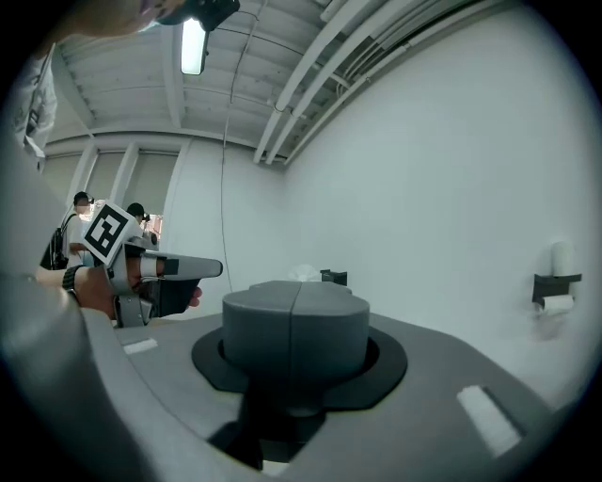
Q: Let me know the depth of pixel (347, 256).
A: 92 centimetres
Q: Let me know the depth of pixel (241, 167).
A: 177 centimetres
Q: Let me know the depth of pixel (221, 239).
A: 157 centimetres
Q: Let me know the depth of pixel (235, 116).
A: 136 centimetres
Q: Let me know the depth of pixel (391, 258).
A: 65 centimetres
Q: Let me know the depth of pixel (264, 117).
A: 143 centimetres
